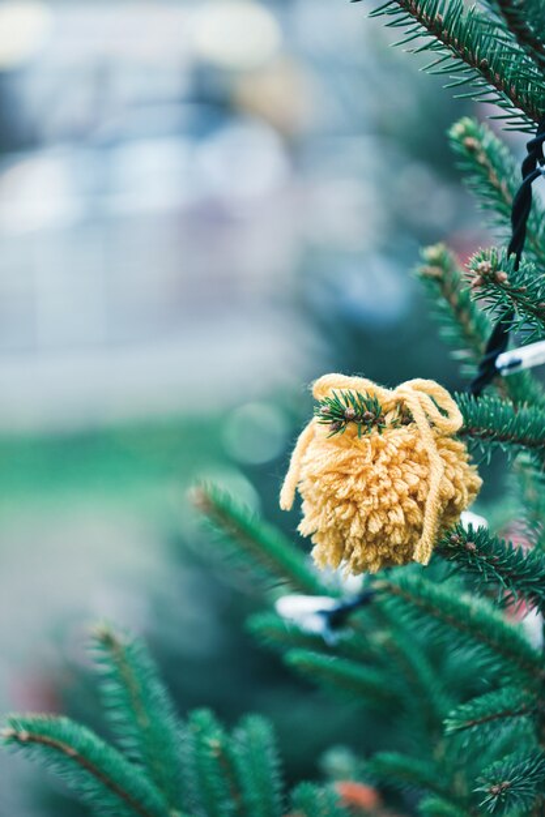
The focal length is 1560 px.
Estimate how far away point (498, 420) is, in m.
0.54
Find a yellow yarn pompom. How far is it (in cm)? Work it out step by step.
Location: (379, 474)
Edges: (330, 565), (431, 380)
Size in pixels = √((431 - 330)² + (565 - 380)²) = 211 px
Physical size ≈ 7.0 cm
Depth = focal length × physical size / size in pixels = 1560 × 7.0 / 211 = 51.8 cm
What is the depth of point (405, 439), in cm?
51.9
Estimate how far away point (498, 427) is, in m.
0.54
